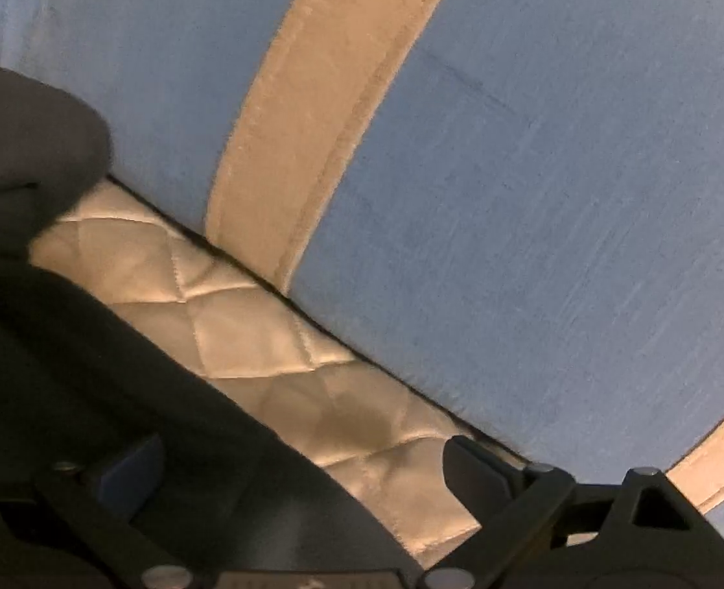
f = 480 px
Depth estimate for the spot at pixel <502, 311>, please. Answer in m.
Depth: 0.171 m.
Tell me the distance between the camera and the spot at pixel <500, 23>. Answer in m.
Somewhere near 0.133 m.
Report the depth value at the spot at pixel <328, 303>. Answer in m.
Looks like 0.191 m.
